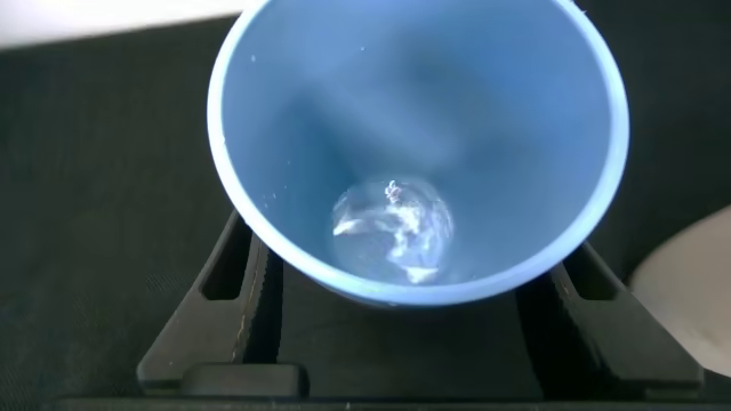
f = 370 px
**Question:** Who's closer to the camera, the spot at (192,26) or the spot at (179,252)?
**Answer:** The spot at (179,252) is closer to the camera.

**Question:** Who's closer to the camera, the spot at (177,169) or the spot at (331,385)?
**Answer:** The spot at (331,385) is closer to the camera.

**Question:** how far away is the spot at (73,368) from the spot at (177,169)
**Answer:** Around 0.122 m.

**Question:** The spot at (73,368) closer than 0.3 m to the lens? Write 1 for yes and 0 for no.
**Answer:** 1

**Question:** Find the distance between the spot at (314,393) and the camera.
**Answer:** It's roughly 0.181 m from the lens.

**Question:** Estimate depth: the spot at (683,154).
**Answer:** Roughly 0.199 m.

